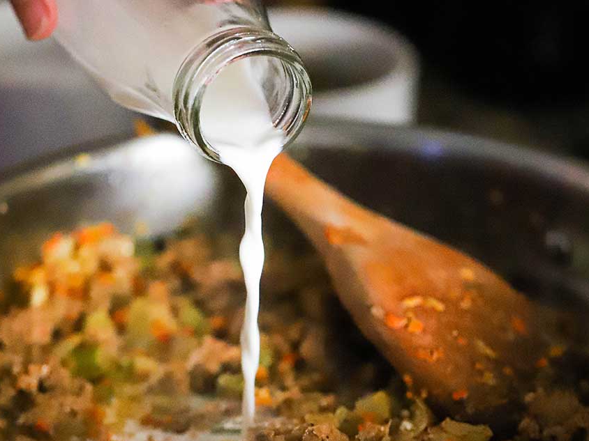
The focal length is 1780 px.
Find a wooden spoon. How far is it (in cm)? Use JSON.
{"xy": [419, 302], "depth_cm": 59.5}
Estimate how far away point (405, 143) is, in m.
0.652
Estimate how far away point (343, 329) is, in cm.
62.1
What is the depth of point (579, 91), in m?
0.855
